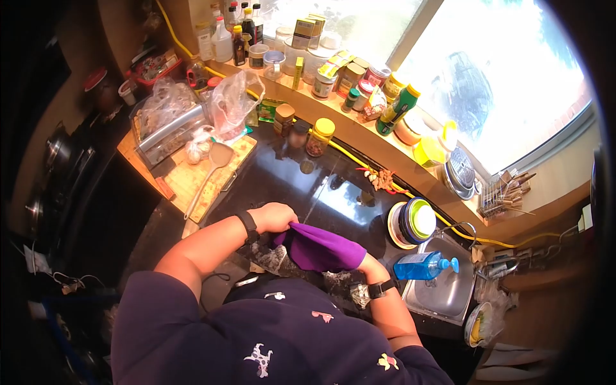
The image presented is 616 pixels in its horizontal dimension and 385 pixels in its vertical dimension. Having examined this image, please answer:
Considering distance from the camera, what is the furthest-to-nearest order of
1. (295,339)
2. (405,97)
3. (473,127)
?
(473,127), (405,97), (295,339)

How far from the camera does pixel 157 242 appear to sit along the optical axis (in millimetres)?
1148

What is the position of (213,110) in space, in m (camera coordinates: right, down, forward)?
(-0.337, -0.312, 0.625)

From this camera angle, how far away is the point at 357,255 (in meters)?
0.43

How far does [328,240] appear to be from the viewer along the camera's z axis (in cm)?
45.5

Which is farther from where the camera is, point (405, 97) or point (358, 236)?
point (358, 236)

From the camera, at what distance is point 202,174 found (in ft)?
2.21

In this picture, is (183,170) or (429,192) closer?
(183,170)

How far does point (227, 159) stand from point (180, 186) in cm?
21.6

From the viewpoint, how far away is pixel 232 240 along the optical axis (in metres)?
0.36

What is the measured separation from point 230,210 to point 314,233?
362 millimetres

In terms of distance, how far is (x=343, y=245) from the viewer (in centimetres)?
44.6

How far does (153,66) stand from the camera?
1.925ft

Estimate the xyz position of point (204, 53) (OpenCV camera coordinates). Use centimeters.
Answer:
(-43.6, -61.5, 61.0)

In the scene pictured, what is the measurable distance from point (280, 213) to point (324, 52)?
57.3 centimetres

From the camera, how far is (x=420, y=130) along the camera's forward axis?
0.62 m

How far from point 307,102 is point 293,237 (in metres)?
0.50

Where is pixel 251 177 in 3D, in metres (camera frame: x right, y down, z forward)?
(-0.203, -0.063, 0.730)

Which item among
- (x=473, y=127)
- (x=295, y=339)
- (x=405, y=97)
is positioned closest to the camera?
(x=295, y=339)

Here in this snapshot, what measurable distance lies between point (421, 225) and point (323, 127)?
0.51m

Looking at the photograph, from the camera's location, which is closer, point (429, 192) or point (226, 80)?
point (226, 80)

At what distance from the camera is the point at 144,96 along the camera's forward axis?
71.0 centimetres

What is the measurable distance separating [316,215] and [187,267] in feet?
1.73
